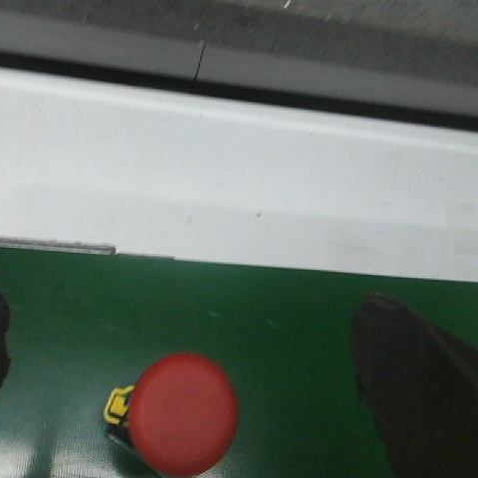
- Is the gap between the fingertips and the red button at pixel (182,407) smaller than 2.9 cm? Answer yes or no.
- No
